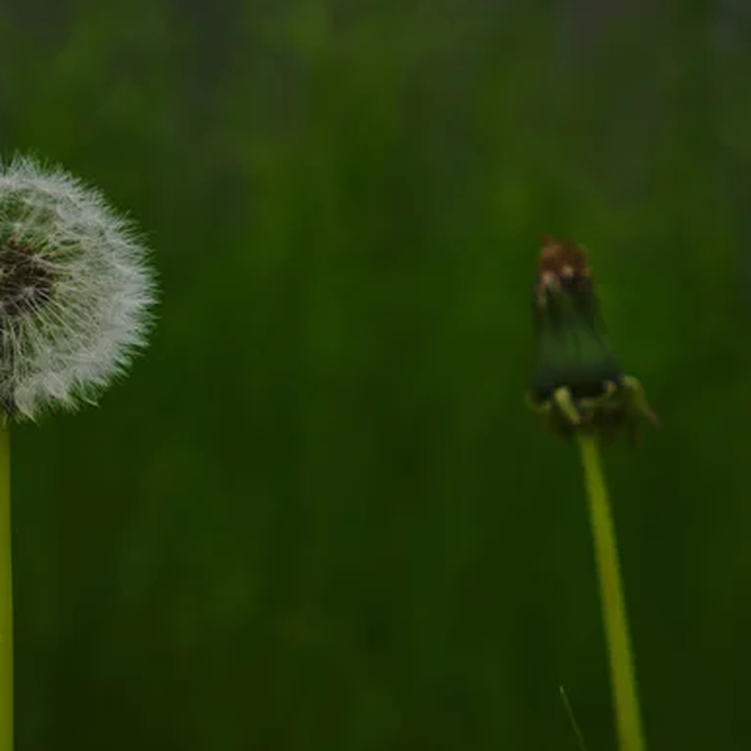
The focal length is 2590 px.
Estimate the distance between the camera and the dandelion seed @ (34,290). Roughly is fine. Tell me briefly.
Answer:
0.42 m from the camera.
